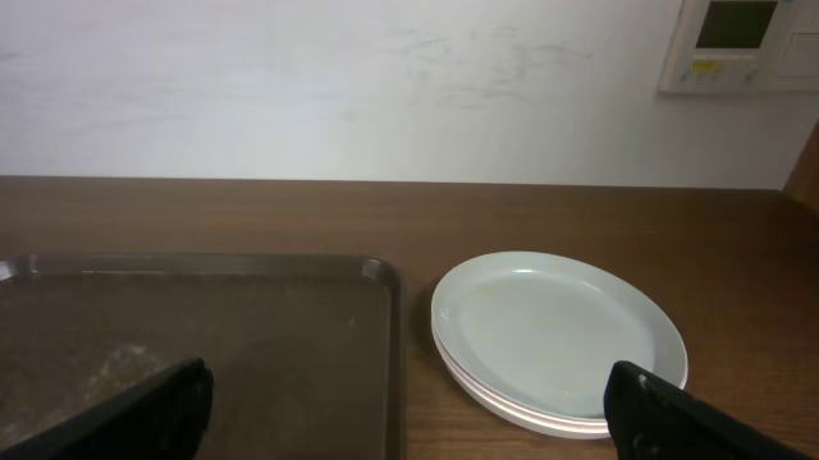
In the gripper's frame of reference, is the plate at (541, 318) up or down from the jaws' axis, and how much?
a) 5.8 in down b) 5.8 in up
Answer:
a
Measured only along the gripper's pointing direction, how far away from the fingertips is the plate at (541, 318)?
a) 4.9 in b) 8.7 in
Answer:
b
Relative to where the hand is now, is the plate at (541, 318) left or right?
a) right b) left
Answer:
a
